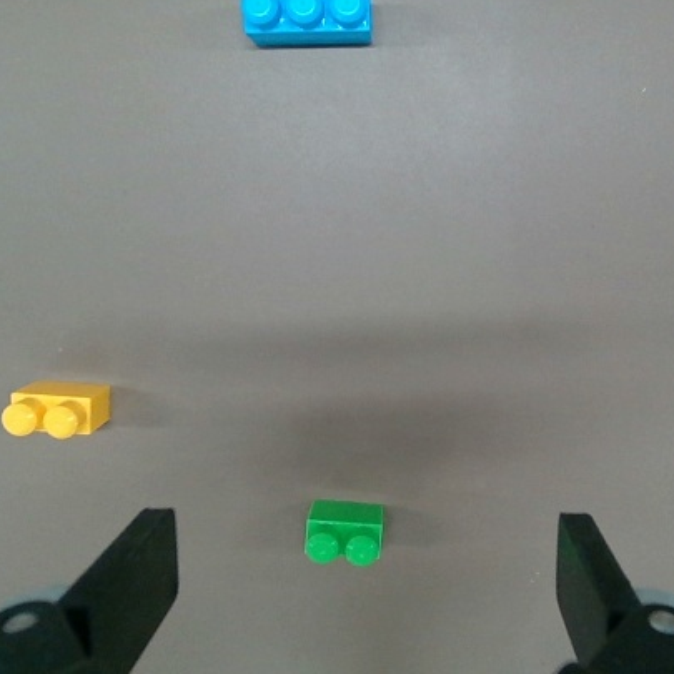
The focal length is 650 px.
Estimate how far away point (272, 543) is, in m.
0.569
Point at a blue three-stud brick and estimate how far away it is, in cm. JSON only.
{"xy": [307, 15], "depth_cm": 46.1}
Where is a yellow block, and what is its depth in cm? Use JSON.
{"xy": [59, 408], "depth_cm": 49.5}
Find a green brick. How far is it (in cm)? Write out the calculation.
Pixel: (343, 530)
Edges: (304, 530), (382, 536)
Apparent span = √((382 − 304)² + (536 − 530)²) = 78 px
Actual span ≈ 6.4 cm
Distance from the camera = focal length × actual span ÷ apparent span = 650 × 6.4 ÷ 78 = 53.3 cm
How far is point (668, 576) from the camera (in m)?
0.588
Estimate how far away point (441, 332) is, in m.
0.549
